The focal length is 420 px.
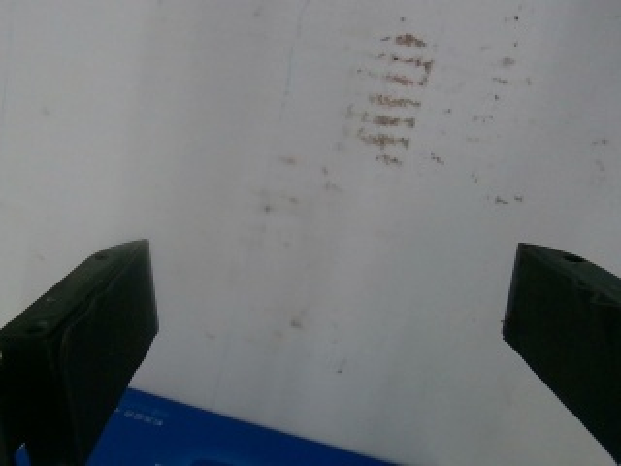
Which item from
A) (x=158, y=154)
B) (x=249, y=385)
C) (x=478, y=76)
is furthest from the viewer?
(x=249, y=385)

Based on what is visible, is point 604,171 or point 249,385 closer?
point 604,171

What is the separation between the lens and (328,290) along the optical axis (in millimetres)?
265

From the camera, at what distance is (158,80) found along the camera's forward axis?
25.2 cm

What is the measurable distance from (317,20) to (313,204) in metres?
0.105

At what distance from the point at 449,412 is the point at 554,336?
8.74 inches

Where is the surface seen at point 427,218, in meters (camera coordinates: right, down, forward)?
(0.069, -0.009, 0.253)

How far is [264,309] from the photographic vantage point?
0.887 ft

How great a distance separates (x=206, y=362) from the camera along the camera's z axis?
28.0 cm

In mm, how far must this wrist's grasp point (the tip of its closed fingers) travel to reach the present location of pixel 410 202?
151

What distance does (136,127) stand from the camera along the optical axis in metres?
0.257

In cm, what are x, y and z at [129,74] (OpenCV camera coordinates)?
(-11.2, -9.7, 25.2)

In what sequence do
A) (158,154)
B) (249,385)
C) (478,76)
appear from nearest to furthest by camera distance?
(478,76) < (158,154) < (249,385)

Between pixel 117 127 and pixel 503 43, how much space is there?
23.1 cm

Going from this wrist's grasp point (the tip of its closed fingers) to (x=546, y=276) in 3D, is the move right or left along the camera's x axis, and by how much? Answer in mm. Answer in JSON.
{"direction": "right", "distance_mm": 40}

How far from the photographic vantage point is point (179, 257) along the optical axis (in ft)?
0.882

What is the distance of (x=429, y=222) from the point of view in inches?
9.97

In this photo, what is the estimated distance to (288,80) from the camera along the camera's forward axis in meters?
0.246

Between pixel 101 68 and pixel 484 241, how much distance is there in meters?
0.254

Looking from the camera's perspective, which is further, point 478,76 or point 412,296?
point 412,296

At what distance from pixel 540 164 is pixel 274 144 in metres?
0.152

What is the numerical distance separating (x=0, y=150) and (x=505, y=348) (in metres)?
0.348

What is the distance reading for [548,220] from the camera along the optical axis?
0.815 ft

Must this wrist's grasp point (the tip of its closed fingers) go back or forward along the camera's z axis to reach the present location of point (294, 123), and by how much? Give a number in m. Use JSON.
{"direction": "forward", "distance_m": 0.136}

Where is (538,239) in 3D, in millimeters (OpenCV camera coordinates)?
(132, 4, 251)

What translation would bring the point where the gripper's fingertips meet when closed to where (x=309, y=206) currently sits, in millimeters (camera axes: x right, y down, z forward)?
(-4, -24, 143)

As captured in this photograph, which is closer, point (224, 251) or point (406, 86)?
point (406, 86)
